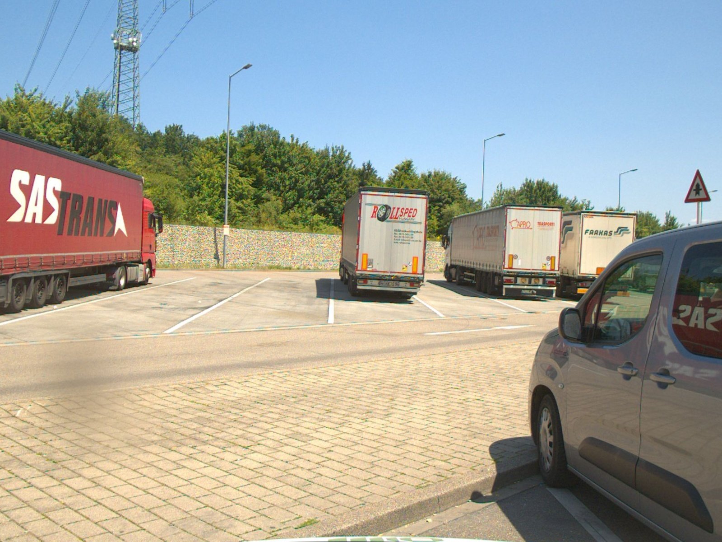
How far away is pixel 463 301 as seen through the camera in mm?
29251

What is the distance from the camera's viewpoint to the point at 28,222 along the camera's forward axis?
57.8ft

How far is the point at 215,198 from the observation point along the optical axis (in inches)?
1990

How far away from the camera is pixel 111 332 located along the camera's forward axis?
1508 cm

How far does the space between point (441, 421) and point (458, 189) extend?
225 feet

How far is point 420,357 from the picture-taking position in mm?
10907

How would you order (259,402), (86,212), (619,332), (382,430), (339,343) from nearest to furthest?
(619,332) < (382,430) < (259,402) < (339,343) < (86,212)

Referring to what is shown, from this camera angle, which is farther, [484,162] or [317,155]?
[484,162]

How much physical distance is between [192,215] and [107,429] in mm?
45209

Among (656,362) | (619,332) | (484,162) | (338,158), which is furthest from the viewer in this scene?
(484,162)

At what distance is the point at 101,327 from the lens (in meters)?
15.7

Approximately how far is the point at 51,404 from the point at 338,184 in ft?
180

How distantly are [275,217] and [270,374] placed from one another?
47.2 m

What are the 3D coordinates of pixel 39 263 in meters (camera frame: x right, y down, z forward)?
(-8.19, -0.19, 18.36)

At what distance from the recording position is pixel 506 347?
40.9 ft

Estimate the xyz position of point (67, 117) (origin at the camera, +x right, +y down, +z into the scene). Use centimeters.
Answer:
(-1783, -889, 4387)

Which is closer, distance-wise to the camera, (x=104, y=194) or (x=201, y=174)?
(x=104, y=194)

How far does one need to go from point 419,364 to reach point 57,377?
4.76 meters

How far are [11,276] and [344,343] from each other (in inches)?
332

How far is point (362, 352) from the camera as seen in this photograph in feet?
40.5

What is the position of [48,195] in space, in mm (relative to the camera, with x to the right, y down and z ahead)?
(-8118, -1869, 18793)

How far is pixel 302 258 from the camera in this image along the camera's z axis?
2113 inches

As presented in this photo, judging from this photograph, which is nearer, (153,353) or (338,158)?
(153,353)
